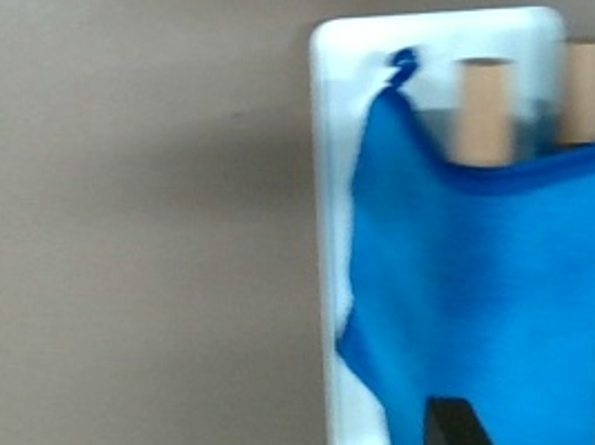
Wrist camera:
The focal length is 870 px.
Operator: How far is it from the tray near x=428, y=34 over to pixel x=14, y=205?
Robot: 203 millimeters
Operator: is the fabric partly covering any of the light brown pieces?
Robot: Yes, it seems to cover their lower ends.
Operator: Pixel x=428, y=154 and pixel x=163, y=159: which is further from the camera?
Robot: pixel x=163, y=159
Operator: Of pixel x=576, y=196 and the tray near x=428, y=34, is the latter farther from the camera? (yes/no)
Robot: yes
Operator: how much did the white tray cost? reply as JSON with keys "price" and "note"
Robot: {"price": null, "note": "can't tell the price from a photo"}
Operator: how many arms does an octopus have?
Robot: Eight.
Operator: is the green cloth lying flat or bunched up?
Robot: The cloth is blue, not green.
